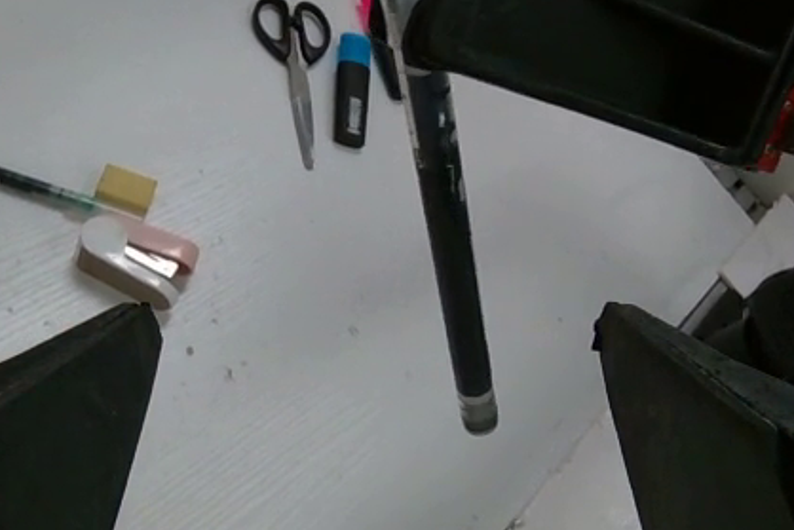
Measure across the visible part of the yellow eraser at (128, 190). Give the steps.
Real size ≈ 3.1 cm
Endpoints: (101, 180), (151, 199)
Apparent size = √((151 - 101)² + (199 - 180)²) = 53 px
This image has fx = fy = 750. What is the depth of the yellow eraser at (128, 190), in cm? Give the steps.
Depth = focal length × real size / apparent size = 750 × 3.1 / 53 = 43.9 cm
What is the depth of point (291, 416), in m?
0.443
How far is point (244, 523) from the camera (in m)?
0.403
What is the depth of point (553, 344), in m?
0.564
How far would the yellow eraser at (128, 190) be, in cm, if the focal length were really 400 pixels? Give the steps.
Depth = focal length × real size / apparent size = 400 × 3.1 / 53 = 23.4 cm
